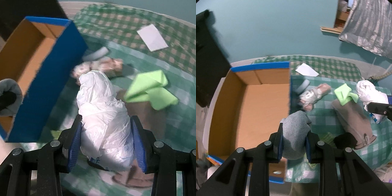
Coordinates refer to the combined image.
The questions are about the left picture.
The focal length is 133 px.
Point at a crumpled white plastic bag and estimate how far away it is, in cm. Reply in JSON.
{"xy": [104, 116], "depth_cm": 9.9}
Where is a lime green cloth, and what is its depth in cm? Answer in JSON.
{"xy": [151, 88], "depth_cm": 25.2}
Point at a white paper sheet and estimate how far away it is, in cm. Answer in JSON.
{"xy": [152, 38], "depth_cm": 69.9}
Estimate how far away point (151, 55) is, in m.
0.667
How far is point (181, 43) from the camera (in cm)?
65.8
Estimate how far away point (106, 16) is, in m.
0.857
